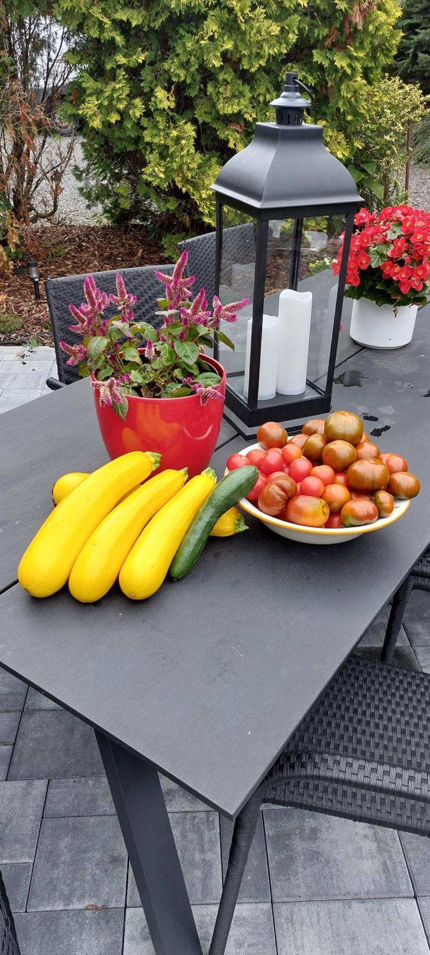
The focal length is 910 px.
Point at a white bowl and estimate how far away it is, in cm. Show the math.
Pixel: (319, 531)
Opposite edges: (239, 504), (397, 519)
Size in the image = sqrt((397 - 239)^2 + (519 - 504)^2) = 159 px
True size ≈ 20.4 cm
Distance = focal length * true size / size in the image = 910 * 20.4 / 159 = 116.8 cm
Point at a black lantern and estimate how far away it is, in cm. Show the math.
Pixel: (281, 267)
Opposite edges: (275, 419), (292, 72)
Size in the image = sqrt((292 - 275)^2 + (419 - 72)^2) = 347 px
True size ≈ 52.2 cm
Distance = focal length * true size / size in the image = 910 * 52.2 / 347 = 136.9 cm
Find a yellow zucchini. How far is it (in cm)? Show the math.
Pixel: (79, 521)
Opposite edges: (22, 586), (141, 450)
Size in the image = sqrt((141 - 22)^2 + (586 - 450)^2) = 181 px
True size ≈ 21.7 cm
Distance = focal length * true size / size in the image = 910 * 21.7 / 181 = 109.1 cm
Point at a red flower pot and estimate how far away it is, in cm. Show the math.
Pixel: (166, 427)
Opposite edges: (100, 431), (220, 423)
Size in the image = sqrt((220 - 100)^2 + (431 - 423)^2) = 120 px
True size ≈ 16.2 cm
Distance = focal length * true size / size in the image = 910 * 16.2 / 120 = 122.8 cm
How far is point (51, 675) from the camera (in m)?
1.018
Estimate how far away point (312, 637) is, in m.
1.073
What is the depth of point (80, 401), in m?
1.561
